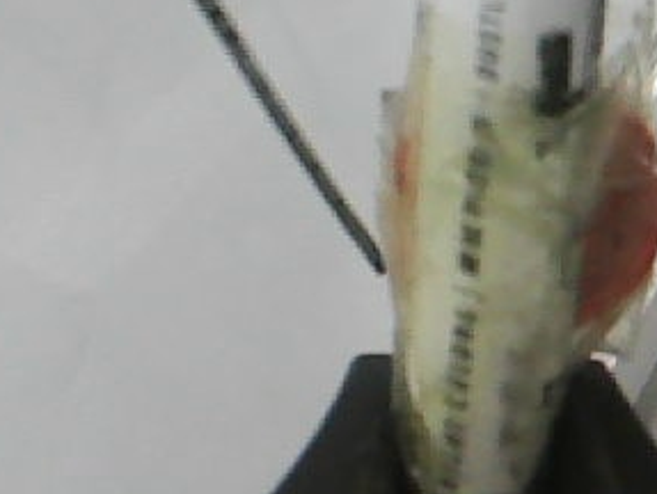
Q1. Is the spot at (246, 120) in front of the spot at (500, 360), as seen from the camera? Yes or no?
A1. no

Q2. If I'm looking through this camera, how far away is the spot at (37, 78)?
A2. The spot at (37, 78) sits about 192 millimetres away.

Q3. What's the z-distance of the spot at (388, 428) from the camera?
A3. Maybe 98 millimetres.

Q4. what is distance between the spot at (246, 120) and the spot at (21, 451)
A4. Approximately 69 millimetres.

Q5. between the spot at (527, 291) and the spot at (21, 451) which is further from camera
A5. The farther one is the spot at (21, 451).

Q6. Estimate how far from the lens the spot at (491, 85) is.
A6. The depth is 83 millimetres.

Q7. If I drew a straight line from the spot at (37, 78) to the spot at (491, 85), how long would it be?
A7. ~125 millimetres

